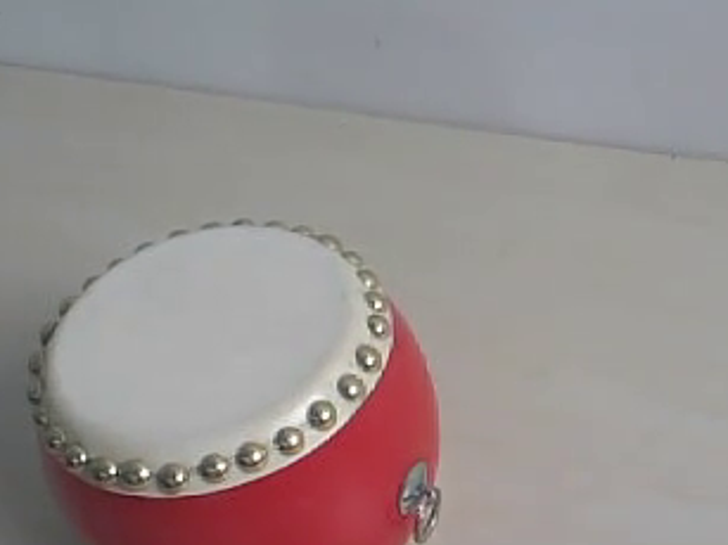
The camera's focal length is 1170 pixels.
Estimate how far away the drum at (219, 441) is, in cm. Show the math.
True size ≈ 13.0 cm
Edge pixels: (83, 534), (402, 316)
Size in pixels = √((402 - 83)² + (534 - 316)²) = 386 px
Depth = focal length · true size / size in pixels = 1170 · 13.0 / 386 = 39.4 cm
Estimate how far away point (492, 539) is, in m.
0.453
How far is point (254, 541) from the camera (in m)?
0.376
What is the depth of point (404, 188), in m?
0.605
